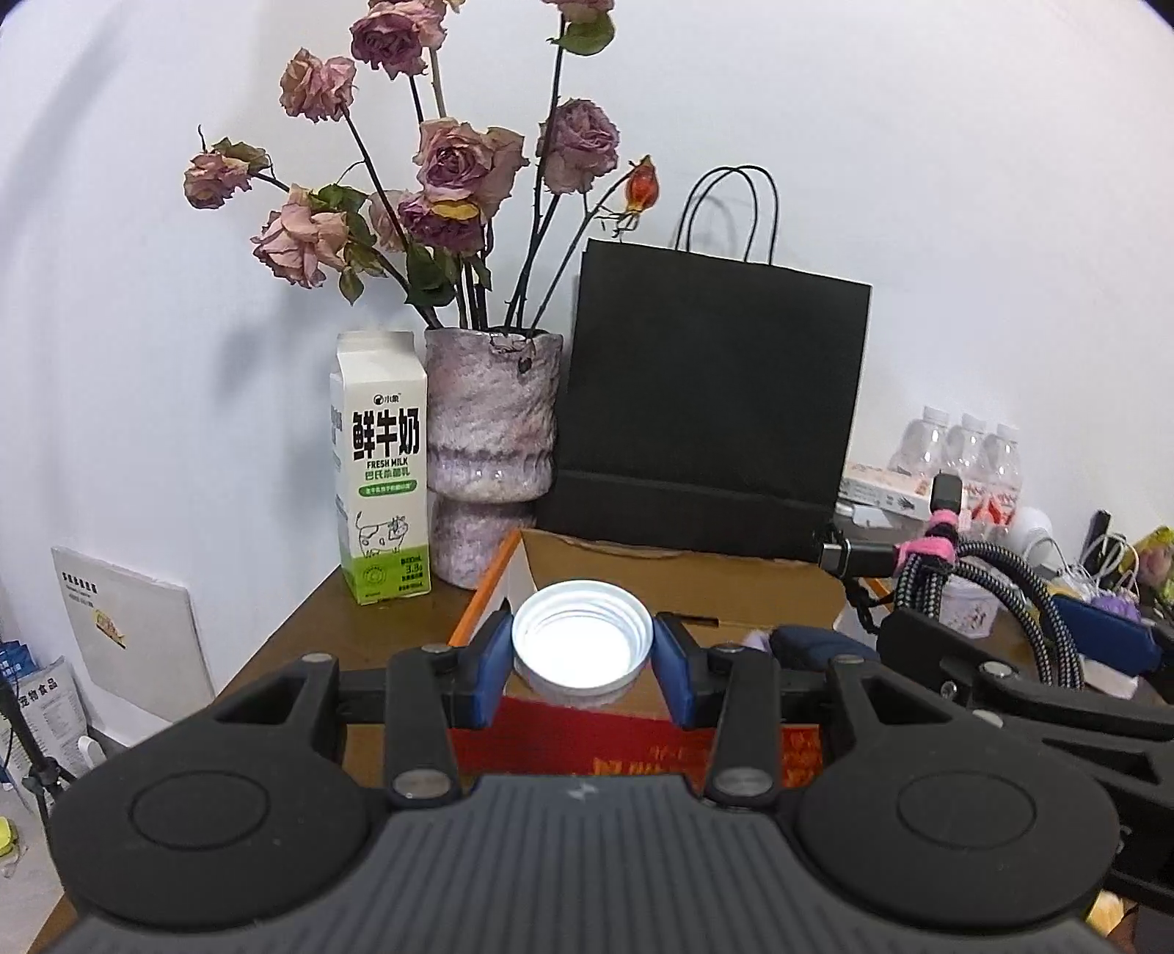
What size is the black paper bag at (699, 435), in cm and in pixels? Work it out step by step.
True span ≈ 25.8 cm
Edge pixels: (680, 548), (731, 260)
Apparent span = √((731 − 680)² + (548 − 260)²) = 292 px
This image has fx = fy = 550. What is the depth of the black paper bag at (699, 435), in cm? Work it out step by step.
Distance from the camera = focal length × true span ÷ apparent span = 550 × 25.8 ÷ 292 = 48.6 cm
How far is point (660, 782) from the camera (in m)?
0.06
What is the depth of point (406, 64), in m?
0.27
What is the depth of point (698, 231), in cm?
51.6
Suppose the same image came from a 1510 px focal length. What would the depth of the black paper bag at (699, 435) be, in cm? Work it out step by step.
Distance from the camera = focal length × true span ÷ apparent span = 1510 × 25.8 ÷ 292 = 133.4 cm
